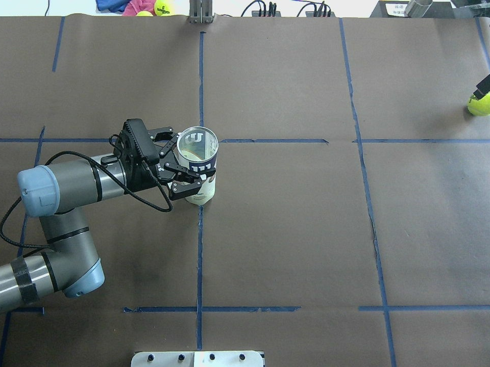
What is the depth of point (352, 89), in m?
0.954
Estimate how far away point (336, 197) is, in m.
0.850
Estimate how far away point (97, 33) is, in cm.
102.0
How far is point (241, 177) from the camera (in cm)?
86.3
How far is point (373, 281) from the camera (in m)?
0.781
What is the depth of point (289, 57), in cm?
98.9
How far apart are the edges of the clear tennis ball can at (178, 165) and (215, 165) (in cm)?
6.9
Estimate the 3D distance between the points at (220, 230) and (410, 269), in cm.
42.8
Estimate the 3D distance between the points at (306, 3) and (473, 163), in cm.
70.0
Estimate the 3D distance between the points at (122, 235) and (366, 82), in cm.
75.1
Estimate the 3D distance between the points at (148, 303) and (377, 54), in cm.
88.6
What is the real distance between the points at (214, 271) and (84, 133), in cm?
47.0
